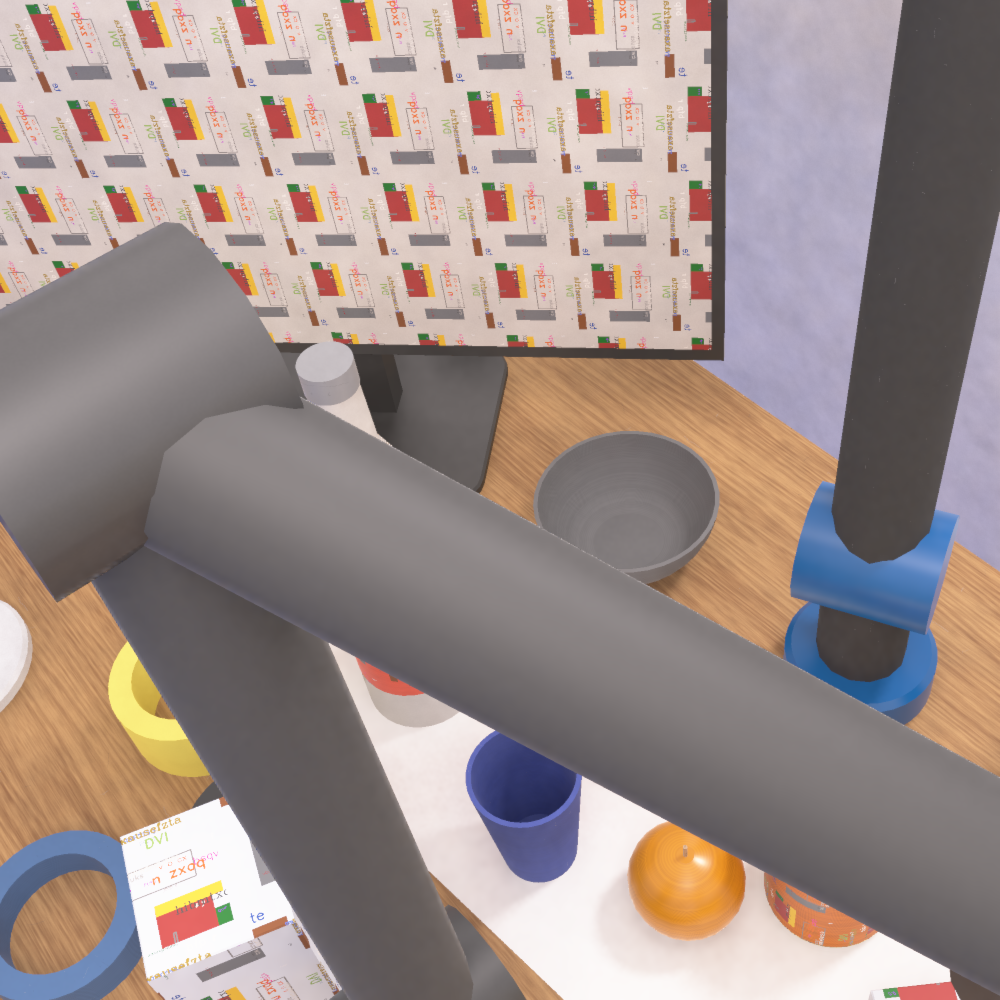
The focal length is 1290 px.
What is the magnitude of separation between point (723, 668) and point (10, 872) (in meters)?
0.639

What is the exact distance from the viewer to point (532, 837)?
0.720 metres

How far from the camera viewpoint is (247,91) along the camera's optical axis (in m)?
0.821

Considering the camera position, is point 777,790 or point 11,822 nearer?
point 777,790

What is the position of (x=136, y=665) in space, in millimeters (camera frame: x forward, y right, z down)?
(870, -244, 111)

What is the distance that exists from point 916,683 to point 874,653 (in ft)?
0.140

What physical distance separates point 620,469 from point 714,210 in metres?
0.212

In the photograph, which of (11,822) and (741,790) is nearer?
(741,790)

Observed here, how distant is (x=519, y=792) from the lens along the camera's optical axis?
2.592ft

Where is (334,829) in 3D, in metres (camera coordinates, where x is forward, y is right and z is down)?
(0.421, -0.054, 0.107)

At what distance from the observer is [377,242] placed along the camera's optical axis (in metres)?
0.899

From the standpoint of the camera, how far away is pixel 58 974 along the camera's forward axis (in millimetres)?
760

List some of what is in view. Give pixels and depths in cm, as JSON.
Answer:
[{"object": "box", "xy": [217, 914], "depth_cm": 59.3}, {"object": "cup", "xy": [523, 798], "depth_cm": 79.5}]

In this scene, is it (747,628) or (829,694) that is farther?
(747,628)

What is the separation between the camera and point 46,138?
2.870 ft

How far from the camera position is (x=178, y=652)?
0.348 metres

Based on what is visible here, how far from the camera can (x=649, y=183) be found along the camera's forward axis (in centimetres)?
82.6

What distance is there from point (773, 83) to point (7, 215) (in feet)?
2.330
